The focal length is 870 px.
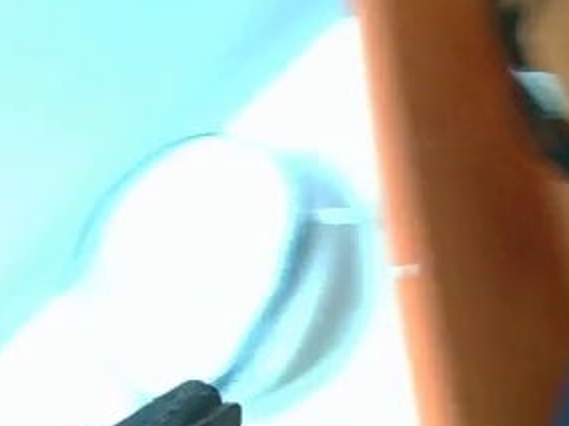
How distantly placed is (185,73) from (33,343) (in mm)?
239

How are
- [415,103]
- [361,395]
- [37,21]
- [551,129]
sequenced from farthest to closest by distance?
1. [37,21]
2. [361,395]
3. [415,103]
4. [551,129]

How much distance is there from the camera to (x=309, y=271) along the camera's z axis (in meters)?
0.448

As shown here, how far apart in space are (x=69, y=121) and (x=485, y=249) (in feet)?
1.202

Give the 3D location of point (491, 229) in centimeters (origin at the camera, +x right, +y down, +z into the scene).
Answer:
(8.4, 0.6, 34.6)

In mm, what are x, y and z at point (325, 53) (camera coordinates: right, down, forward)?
(29, -104, 582)

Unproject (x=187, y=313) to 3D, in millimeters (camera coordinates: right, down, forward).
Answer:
(-54, 58, 511)

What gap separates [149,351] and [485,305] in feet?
0.825

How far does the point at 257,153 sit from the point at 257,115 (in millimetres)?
103

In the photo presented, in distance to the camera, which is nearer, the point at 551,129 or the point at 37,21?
the point at 551,129

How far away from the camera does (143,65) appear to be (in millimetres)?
604

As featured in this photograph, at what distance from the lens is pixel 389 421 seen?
420 millimetres

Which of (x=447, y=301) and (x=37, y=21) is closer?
(x=447, y=301)

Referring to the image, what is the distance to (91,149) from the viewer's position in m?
0.638

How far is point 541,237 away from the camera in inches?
14.62

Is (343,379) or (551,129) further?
(343,379)

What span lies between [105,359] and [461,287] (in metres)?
0.275

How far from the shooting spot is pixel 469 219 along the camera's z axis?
33.8 centimetres

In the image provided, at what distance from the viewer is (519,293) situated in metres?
0.335

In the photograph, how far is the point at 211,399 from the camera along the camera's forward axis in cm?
14.1

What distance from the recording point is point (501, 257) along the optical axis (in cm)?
34.2

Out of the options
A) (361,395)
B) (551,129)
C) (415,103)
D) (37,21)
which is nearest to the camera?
(551,129)
